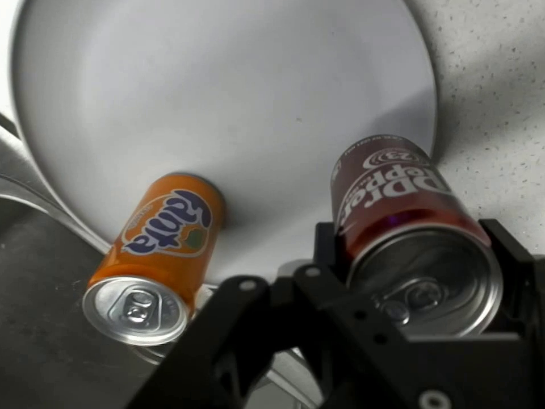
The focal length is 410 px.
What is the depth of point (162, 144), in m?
0.283
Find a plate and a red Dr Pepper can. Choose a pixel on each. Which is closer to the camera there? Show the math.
Plate: at (222, 90), depth ≈ 26.6 cm
Red Dr Pepper can: at (419, 260), depth ≈ 14.1 cm
Comparison: 14.1 < 26.6
Answer: red Dr Pepper can
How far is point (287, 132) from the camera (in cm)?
28.3
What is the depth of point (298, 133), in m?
0.284
